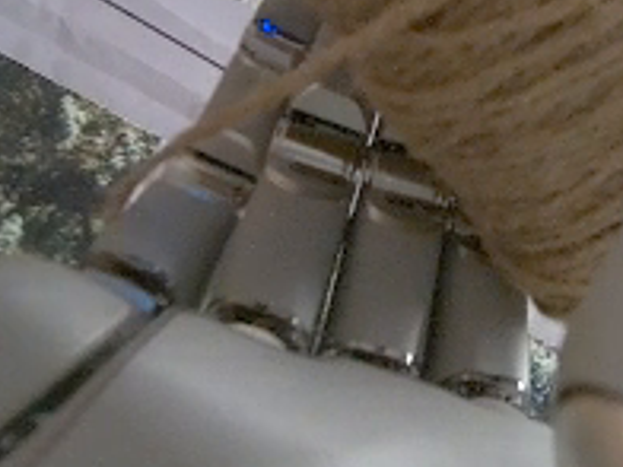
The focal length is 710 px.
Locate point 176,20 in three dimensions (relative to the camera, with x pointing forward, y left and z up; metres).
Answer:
(0.467, 0.080, 0.125)

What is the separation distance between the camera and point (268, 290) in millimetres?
99

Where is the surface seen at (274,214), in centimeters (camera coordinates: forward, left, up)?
(10.6, 0.4, 0.3)

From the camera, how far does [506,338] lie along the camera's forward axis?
101mm

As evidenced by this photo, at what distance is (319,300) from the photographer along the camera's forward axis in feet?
0.333

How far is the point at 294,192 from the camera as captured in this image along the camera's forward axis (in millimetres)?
108

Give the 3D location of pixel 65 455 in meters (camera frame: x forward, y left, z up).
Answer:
(0.063, 0.019, -0.016)

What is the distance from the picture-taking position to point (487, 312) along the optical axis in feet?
0.337

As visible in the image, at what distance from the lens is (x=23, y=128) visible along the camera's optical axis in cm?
43.3

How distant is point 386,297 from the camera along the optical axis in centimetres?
10.2

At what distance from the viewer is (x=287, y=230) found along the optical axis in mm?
105

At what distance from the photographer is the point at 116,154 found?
0.442 meters
